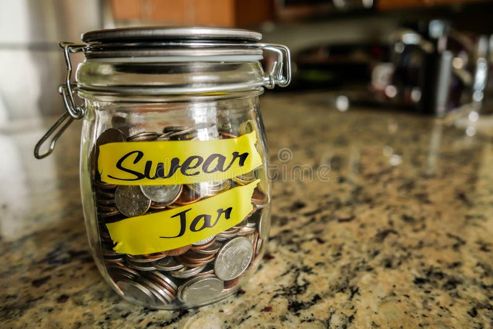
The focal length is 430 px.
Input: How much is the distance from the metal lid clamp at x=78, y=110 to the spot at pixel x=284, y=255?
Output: 15.3cm.
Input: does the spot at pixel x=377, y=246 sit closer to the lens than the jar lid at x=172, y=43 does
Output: No.
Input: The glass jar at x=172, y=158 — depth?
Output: 20.2cm.
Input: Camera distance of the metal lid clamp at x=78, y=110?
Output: 23.2cm.
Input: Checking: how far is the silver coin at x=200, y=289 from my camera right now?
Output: 22.1cm.
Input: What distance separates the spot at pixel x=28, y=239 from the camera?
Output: 30.8cm.
